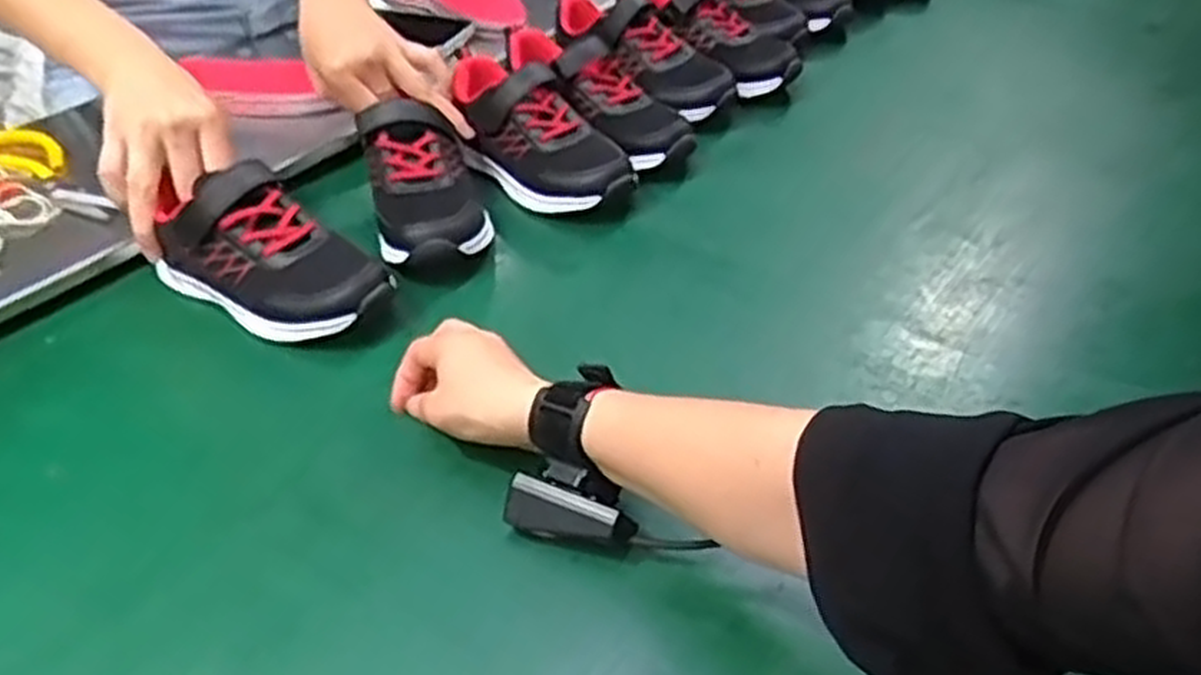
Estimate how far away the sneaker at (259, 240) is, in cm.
64.3
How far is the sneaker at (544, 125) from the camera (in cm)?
77.8
